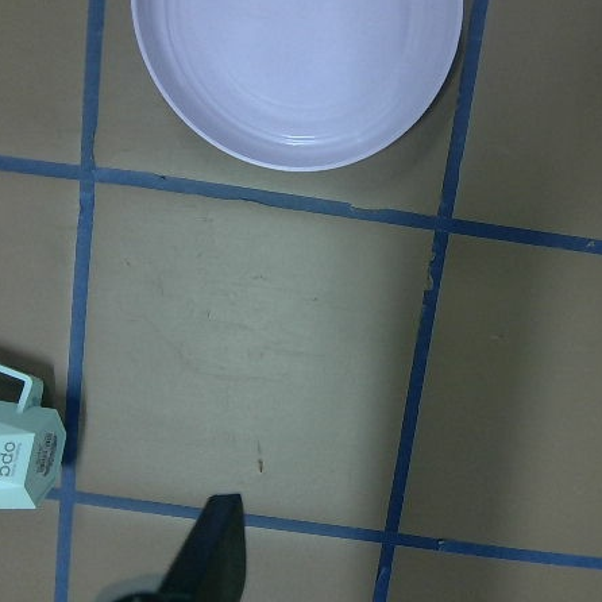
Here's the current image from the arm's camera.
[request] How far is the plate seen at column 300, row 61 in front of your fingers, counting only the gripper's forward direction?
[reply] 0.263 m
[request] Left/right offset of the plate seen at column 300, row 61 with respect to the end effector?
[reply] 0.068 m to the left
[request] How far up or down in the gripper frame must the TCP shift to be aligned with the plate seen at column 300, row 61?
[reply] 0.170 m up
